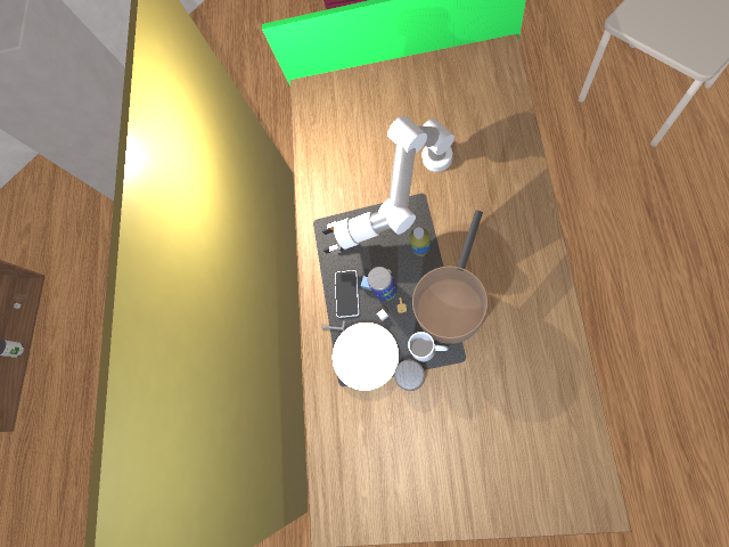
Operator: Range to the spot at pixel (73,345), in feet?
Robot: 7.7 ft
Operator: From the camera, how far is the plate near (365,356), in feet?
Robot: 4.6 ft
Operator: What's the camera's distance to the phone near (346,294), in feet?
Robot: 4.8 ft
